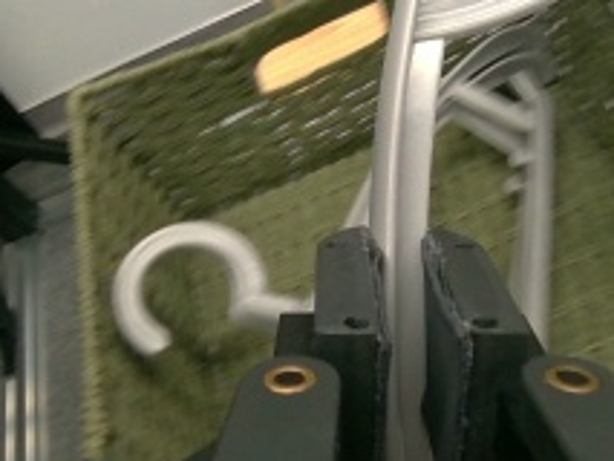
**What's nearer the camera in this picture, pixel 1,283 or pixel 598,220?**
pixel 598,220

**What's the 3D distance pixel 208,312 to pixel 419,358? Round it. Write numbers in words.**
twenty-nine centimetres

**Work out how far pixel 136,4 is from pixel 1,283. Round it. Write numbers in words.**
sixty-seven centimetres

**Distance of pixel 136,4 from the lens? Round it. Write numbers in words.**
one hundred forty-one centimetres

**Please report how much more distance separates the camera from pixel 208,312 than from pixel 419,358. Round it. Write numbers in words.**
twenty-eight centimetres

